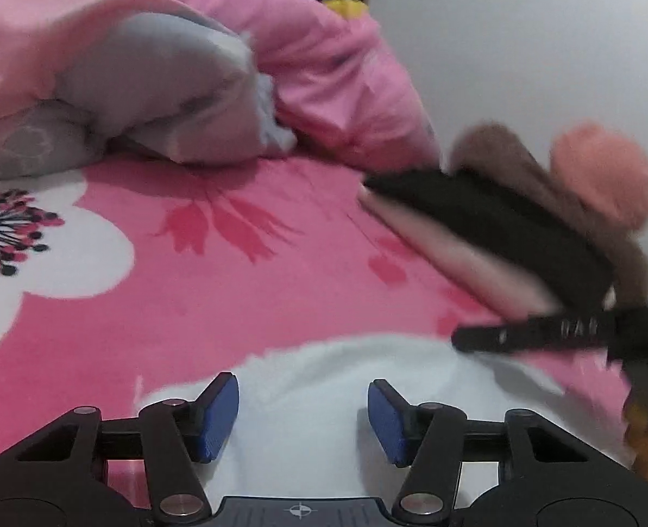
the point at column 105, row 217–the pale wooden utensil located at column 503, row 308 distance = Pale wooden utensil not visible.
pink flowered bed sheet (x, y) = column 191, row 287
white garment pixel = column 328, row 369
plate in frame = No.
